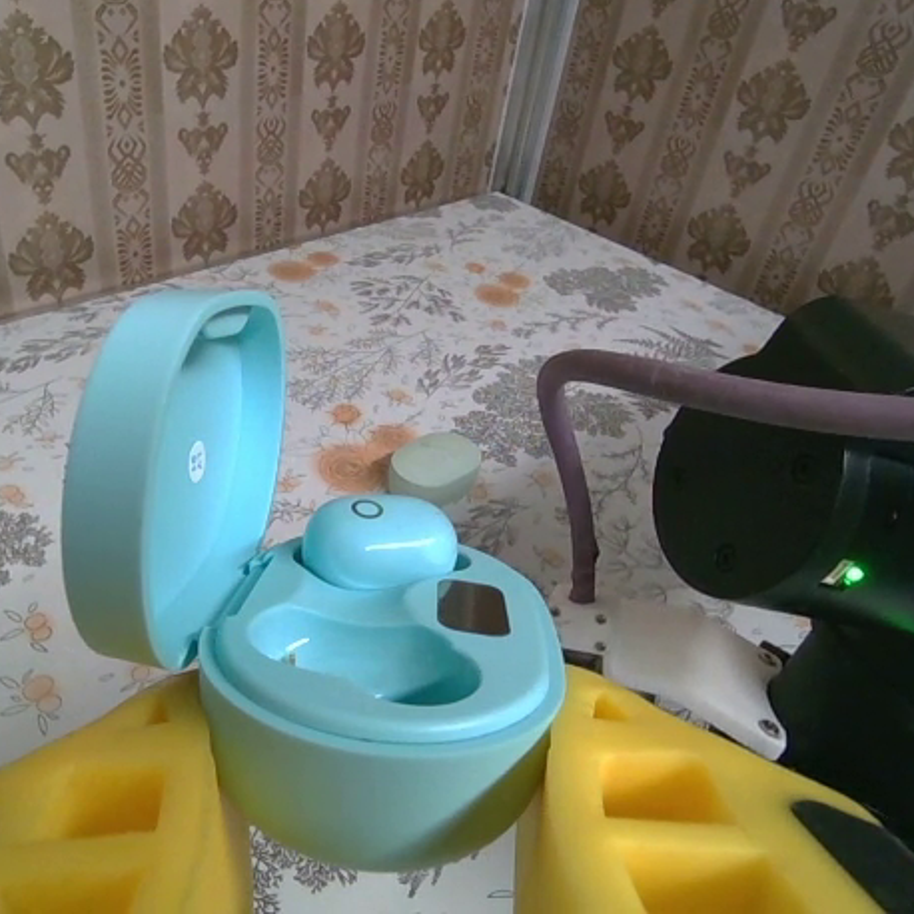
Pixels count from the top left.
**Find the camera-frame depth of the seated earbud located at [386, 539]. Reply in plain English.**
9.8 centimetres.

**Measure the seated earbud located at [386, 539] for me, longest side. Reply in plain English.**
It's 2.0 centimetres long.

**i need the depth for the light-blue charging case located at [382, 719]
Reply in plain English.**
I'd estimate 7.1 centimetres.

